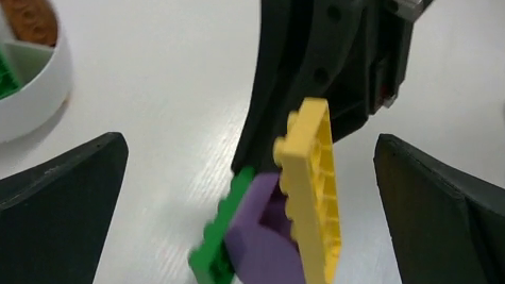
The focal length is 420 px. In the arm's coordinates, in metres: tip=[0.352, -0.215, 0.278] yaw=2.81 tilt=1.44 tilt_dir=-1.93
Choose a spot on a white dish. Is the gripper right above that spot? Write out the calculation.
White dish: at (28, 102)
Spot straight below the gripper: (223, 204)
Gap right in the picture ≈ -0.157 m
Gap up in the picture ≈ 0.115 m
Picture right, in the arm's axes = (cos(yaw), sin(yaw)) = (cos(2.81), sin(2.81)) = (-0.946, 0.326)
Picture up, in the arm's axes = (-sin(yaw), cos(yaw)) = (-0.326, -0.946)
Move = gap right · picture right + gap up · picture up = -0.157 · (-0.946, 0.326) + 0.115 · (-0.326, -0.946) = (0.111, -0.160) m
Goal = tip + move = (0.352, -0.215) + (0.111, -0.160) = (0.463, -0.375) m
Length of the move = √(0.111² + (-0.160)²) = 0.195 m
Lined up (within 0.02 m)? 0.195 ≥ 0.02, so no
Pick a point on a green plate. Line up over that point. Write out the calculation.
Green plate: at (221, 238)
Spot straight below the gripper: (223, 204)
Gap right in the picture ≈ 0.000 m
Gap up in the picture ≈ -0.018 m
Picture right, in the arm's axes = (cos(yaw), sin(yaw)) = (cos(2.81), sin(2.81)) = (-0.946, 0.326)
Picture up, in the arm's axes = (-sin(yaw), cos(yaw)) = (-0.326, -0.946)
Move = gap right · picture right + gap up · picture up = 0.000 · (-0.946, 0.326) + (-0.018) · (-0.326, -0.946) = (0.006, 0.017) m
Goal = tip + move = (0.352, -0.215) + (0.006, 0.017) = (0.358, -0.198) m
Length of the move = √(0.006² + 0.017²) = 0.018 m
Lined up before the move (within 0.02 m)? 0.018 < 0.02, so yes
